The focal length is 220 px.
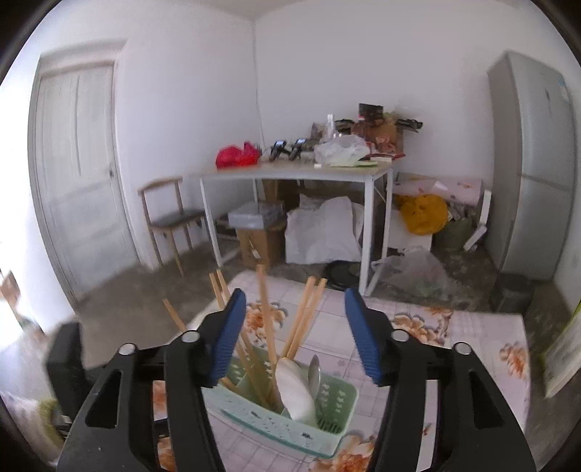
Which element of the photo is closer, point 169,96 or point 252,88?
point 169,96

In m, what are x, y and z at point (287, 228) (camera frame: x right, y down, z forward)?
(-0.060, -0.065, 1.473)

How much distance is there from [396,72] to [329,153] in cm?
140.0

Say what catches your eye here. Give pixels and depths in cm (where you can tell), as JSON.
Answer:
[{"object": "wooden chair", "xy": [171, 222], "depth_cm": 144.9}, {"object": "holder", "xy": [291, 418]}]

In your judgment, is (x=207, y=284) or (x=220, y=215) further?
(x=220, y=215)

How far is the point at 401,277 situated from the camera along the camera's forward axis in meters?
1.169

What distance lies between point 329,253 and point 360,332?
4.829 feet

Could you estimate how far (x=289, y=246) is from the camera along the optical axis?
1.537 m

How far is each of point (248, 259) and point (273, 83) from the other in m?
1.971

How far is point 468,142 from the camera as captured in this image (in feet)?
4.392

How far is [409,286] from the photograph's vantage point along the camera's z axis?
1.131 meters

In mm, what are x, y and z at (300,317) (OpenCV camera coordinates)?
(3, 72, 197)

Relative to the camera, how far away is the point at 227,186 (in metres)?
2.152

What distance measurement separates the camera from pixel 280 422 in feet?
0.515

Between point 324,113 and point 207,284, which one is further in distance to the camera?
point 324,113

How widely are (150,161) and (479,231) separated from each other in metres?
2.754

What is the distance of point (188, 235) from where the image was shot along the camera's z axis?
6.116ft

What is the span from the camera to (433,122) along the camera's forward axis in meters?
1.453
